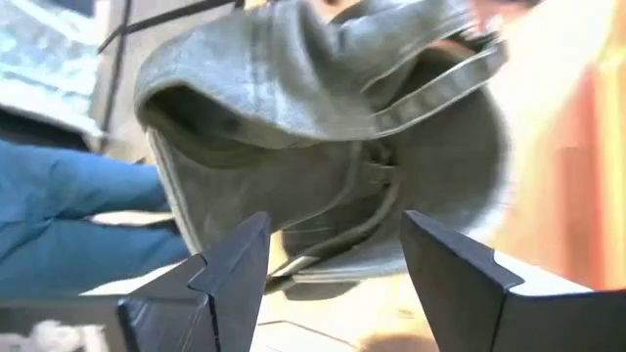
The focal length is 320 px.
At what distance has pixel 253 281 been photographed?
8.3 cm

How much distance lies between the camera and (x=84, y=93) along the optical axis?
2.19 meters

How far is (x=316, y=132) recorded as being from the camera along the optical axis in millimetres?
163

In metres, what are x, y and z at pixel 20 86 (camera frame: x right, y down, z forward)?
(-1.767, -0.546, 1.901)

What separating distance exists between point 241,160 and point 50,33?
104.49 inches

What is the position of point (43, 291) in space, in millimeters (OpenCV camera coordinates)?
(-450, 193, 526)

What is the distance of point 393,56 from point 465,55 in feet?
0.15

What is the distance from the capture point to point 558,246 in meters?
0.23

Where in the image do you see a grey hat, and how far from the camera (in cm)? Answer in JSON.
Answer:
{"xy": [323, 127], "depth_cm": 16.4}

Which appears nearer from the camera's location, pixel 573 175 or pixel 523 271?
pixel 523 271

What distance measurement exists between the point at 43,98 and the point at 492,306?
2647 mm

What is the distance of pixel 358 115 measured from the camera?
0.561 ft

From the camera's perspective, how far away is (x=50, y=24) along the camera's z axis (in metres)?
2.08

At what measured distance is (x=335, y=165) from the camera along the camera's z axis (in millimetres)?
282

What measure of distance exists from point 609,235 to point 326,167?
0.21 meters

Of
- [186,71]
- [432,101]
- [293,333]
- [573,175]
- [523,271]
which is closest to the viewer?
[523,271]

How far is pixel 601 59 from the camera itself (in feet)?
0.77

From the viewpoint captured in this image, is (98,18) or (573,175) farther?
(98,18)
